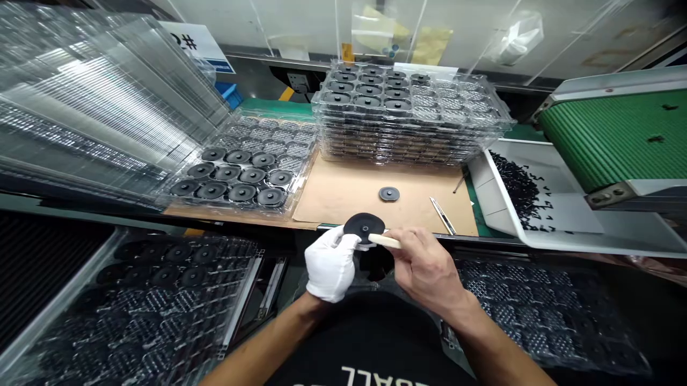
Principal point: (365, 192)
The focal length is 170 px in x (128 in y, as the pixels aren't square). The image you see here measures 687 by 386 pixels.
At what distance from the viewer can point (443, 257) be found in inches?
8.19

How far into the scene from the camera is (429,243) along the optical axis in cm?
22.1

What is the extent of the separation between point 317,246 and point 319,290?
2.73 inches

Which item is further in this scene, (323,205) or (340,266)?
(323,205)

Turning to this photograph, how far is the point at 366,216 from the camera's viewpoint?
0.892ft

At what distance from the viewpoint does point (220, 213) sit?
1.522ft

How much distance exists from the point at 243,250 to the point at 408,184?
2.069 ft

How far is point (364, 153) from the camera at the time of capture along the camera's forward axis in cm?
53.6

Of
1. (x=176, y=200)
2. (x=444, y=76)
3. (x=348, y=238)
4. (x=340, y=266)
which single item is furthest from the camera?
(x=444, y=76)

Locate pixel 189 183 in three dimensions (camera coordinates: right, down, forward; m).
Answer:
(-0.458, -0.032, 0.448)

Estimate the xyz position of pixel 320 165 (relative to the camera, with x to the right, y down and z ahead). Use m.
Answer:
(-0.148, -0.116, 0.560)

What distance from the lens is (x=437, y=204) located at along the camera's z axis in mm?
522

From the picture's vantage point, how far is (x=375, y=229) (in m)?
0.27

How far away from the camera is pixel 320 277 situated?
22.7cm

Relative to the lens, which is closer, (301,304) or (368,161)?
(301,304)

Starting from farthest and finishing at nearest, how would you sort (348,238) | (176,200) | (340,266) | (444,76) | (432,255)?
(444,76) > (176,200) > (348,238) > (340,266) > (432,255)

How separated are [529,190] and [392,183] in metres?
0.46

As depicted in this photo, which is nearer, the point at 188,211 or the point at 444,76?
the point at 188,211

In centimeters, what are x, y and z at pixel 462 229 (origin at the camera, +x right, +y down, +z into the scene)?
(27.2, 13.9, 48.3)

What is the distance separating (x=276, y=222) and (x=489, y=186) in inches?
23.74

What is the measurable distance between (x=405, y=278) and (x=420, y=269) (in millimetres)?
35

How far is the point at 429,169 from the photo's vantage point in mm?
603

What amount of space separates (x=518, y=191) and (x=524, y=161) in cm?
21.2
